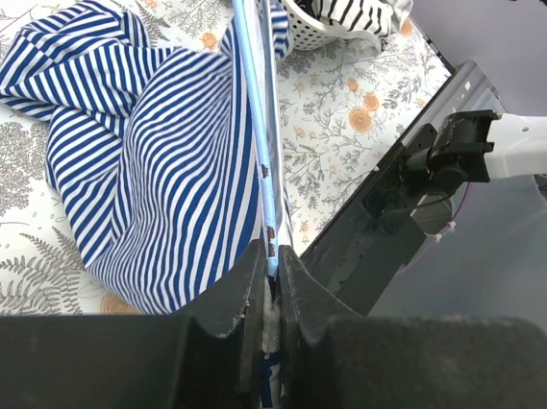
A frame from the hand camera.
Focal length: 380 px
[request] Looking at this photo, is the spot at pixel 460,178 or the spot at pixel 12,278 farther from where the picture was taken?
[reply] spot at pixel 460,178
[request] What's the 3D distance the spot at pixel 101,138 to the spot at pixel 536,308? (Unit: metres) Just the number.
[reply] 0.729
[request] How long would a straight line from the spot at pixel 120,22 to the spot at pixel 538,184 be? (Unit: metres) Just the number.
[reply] 0.757
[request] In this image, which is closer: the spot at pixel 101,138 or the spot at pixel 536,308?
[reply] spot at pixel 101,138
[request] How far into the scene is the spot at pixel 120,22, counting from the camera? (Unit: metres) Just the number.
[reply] 0.421
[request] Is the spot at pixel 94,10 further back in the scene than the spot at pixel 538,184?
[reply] no
